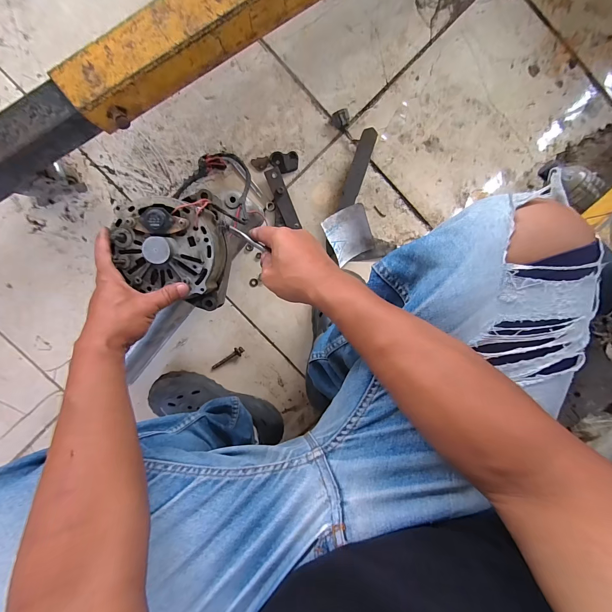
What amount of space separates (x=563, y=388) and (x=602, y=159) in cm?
59.9

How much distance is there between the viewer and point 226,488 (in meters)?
0.32

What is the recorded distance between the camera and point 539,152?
1.931 feet

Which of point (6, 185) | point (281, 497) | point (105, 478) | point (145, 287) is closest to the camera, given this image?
point (105, 478)

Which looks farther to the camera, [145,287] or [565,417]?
[565,417]

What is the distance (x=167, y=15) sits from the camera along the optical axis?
0.42m

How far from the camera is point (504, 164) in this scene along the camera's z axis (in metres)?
0.59

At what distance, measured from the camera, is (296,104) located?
0.59 meters

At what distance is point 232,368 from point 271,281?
0.39 meters

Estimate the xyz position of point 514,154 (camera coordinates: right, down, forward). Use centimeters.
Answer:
(40.9, -29.7, 59.0)

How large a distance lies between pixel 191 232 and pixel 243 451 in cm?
29.0

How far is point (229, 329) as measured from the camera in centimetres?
64.1

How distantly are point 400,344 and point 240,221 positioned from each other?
12.62 inches

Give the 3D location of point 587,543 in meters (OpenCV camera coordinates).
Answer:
(0.147, 0.124, 0.157)

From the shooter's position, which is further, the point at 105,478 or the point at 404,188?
the point at 404,188

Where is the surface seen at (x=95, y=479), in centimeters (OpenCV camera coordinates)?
(-17.3, 14.2, 24.7)

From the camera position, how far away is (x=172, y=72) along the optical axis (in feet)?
1.50

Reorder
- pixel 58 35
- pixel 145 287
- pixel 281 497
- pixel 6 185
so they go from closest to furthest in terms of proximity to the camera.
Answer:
1. pixel 281 497
2. pixel 145 287
3. pixel 6 185
4. pixel 58 35

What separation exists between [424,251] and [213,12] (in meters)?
0.45

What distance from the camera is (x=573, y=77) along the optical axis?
0.57 meters

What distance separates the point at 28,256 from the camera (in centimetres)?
62.8

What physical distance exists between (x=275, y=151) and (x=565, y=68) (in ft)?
1.85

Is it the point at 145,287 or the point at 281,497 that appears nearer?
the point at 281,497
